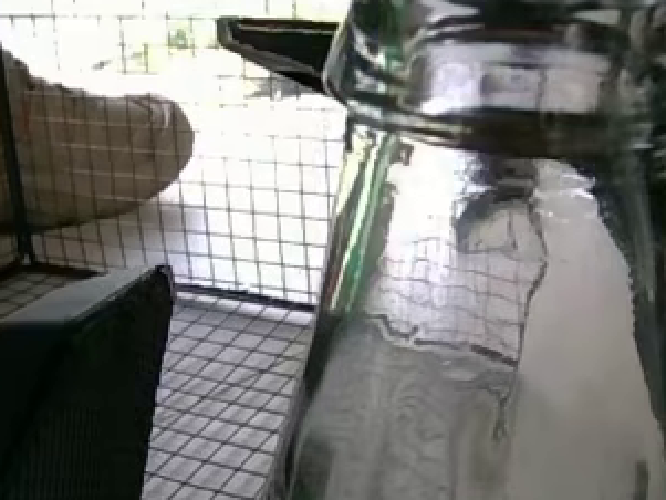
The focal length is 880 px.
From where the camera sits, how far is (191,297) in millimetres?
418

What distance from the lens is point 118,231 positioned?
0.49 m

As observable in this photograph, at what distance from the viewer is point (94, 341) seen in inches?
3.03

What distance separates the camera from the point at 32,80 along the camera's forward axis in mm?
476

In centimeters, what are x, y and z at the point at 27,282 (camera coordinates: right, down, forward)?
(-15.0, 1.5, 44.1)

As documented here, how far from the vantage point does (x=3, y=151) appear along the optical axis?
45.9 cm

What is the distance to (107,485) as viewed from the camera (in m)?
0.08

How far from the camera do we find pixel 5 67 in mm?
459

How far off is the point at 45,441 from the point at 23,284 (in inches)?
15.48

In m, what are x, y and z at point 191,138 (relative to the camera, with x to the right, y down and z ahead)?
(-0.089, -0.072, 0.562)

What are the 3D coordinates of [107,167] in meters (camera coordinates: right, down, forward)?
(-0.131, -0.049, 0.521)

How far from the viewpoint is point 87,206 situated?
20.19 inches

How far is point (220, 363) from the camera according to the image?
36.0cm
